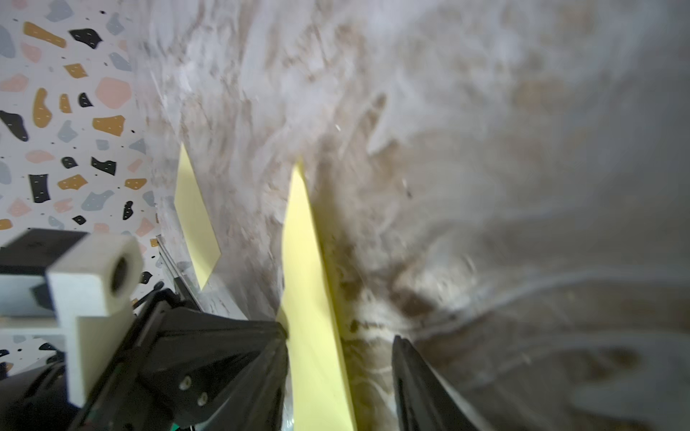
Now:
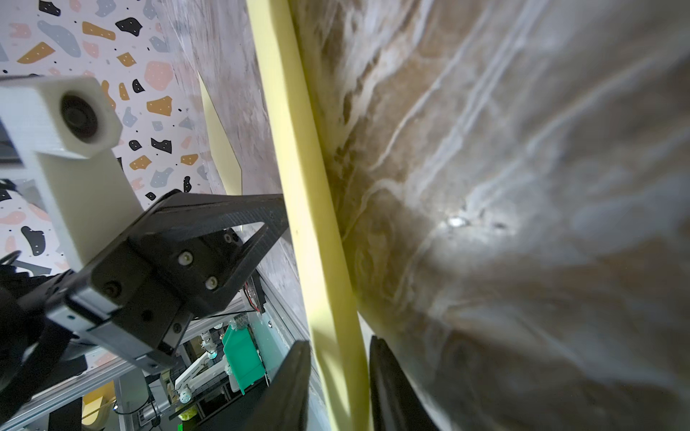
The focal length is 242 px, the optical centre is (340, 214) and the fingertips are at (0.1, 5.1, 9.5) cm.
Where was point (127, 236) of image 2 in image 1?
[138, 371]
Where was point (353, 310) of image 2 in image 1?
out of view
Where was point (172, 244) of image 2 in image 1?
[178, 374]
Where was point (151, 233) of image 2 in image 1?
[163, 370]
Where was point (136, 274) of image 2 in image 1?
[143, 409]
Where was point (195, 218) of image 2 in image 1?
[202, 351]
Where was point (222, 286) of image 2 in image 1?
[212, 400]
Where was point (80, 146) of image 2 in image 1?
[113, 303]
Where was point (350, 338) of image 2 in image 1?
out of view
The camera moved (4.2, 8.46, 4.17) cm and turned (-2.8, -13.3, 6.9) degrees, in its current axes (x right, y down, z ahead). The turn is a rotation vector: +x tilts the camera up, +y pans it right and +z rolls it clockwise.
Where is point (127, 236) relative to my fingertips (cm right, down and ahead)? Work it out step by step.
In image 1: (138, 371)
Lens distortion: small, but non-square pixels can throw off triangulation
Depth ≈ 12.6 cm
Right of the camera = (x - centre x) × depth / focal length = (127 - 340) × 12.6 / 242 = -11.1 cm
Down from the camera = (y - centre y) × depth / focal length = (236 - 214) × 12.6 / 242 = 1.1 cm
Offset = (right, down, depth) - fingertips = (-11.1, 1.1, 12.6) - (0.1, 5.1, 9.5) = (-11.2, -4.0, 3.1) cm
Would the fingertips close on that exact spot? no
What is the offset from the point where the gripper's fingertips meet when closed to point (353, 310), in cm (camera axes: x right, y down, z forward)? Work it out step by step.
In image 1: out of view, so can't triangulate
Depth ≈ 8.8 cm
Right of the camera ≈ 0.5 cm
Down from the camera ≈ 3.3 cm
Offset = (right, down, depth) - fingertips = (0.5, 3.3, 8.8) - (0.1, 5.1, 9.5) = (0.4, -1.8, -0.7) cm
Would the fingertips close on that exact spot? no
